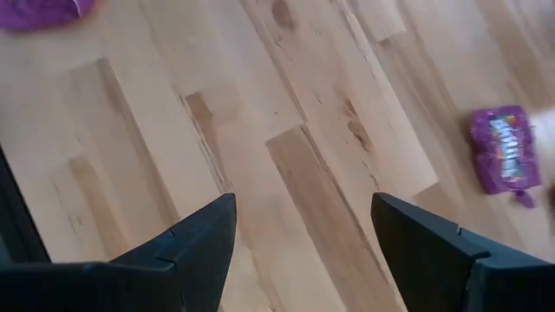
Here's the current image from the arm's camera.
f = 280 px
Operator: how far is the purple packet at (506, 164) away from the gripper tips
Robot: 25.0 cm away.
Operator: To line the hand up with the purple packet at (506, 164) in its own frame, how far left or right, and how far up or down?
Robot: You'd move 19.8 cm right and 4.2 cm down.
